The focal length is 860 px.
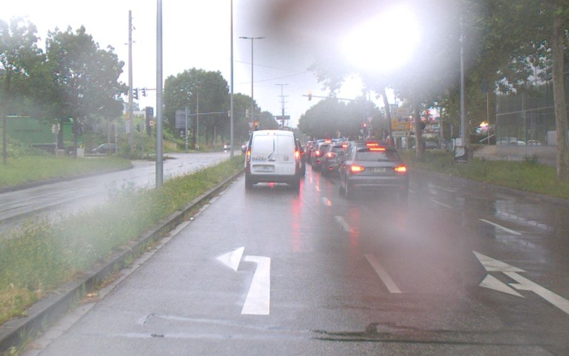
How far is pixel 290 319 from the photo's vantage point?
287 inches

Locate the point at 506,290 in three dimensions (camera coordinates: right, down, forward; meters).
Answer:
(2.26, 1.09, 8.98)

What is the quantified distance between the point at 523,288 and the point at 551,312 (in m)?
1.27

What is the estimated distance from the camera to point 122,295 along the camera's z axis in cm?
824

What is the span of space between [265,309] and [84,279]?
183 centimetres

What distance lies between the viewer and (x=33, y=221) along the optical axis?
10505mm

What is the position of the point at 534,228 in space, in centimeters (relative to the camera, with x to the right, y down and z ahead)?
(448, 85, 1572)

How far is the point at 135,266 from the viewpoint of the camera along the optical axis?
10.2 metres

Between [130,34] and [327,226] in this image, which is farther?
[130,34]

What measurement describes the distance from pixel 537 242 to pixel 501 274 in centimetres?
339

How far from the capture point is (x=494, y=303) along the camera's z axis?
8.27 metres

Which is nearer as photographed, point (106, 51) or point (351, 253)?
point (351, 253)

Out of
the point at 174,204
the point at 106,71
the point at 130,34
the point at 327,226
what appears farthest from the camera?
the point at 130,34

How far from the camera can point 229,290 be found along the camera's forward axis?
858 cm

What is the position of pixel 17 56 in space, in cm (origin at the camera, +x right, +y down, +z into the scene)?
(-1333, -578, 4202)

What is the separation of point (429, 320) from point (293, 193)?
19265 mm

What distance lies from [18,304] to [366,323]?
2864mm

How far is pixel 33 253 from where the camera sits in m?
7.84

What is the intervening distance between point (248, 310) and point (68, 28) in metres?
52.3

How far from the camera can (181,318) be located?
7.27m

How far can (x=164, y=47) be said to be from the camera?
19.5 meters

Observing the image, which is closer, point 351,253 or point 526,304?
point 526,304

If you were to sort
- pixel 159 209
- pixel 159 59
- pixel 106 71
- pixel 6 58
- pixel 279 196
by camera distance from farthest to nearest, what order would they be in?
pixel 106 71
pixel 6 58
pixel 279 196
pixel 159 59
pixel 159 209
